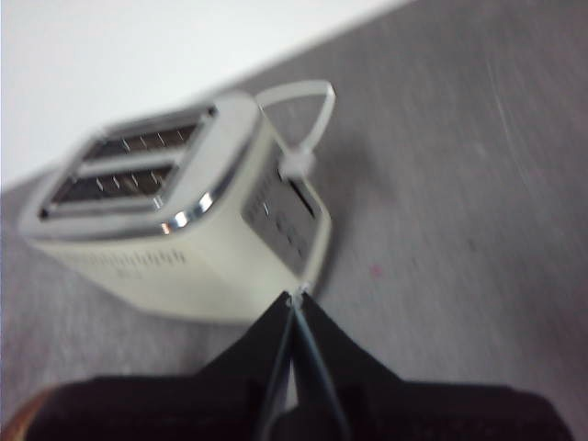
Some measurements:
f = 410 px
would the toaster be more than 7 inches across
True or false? True.
